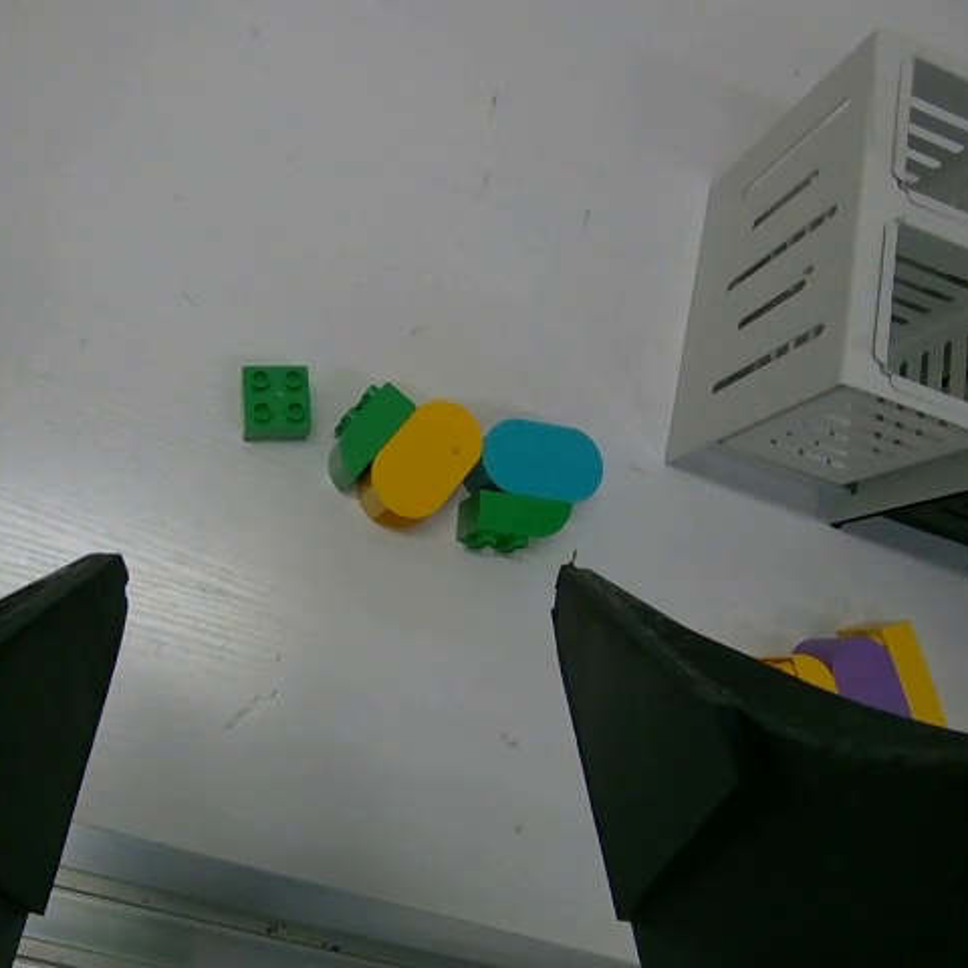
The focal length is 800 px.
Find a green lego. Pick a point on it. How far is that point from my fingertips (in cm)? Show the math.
Where the fingertips would meet: at (334, 580), depth ≈ 14.9 cm
Green lego: at (275, 392), depth ≈ 37.5 cm
Forward = object depth − fingertip depth = 37.5 − 14.9 = 22.6 cm
Right of the fingertips ≈ -3.7 cm
Down from the fingertips ≈ -6.3 cm
Straight-line distance = √(forward² + right² + down²) = √(22.6² + (-3.7)² + (-6.3)²) = 23.8 cm
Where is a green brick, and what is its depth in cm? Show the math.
Location: (495, 519)
Edges: (457, 518), (564, 526)
Size in pixels = √((564 − 457)² + (526 − 518)²) = 107 px
Real size ≈ 5.1 cm
Distance = focal length × real size / size in pixels = 800 × 5.1 / 107 = 38.1 cm
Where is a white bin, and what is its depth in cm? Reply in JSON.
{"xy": [848, 343], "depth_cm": 31.7}
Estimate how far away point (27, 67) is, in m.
0.40
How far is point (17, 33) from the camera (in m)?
0.41
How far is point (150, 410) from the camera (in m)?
0.38
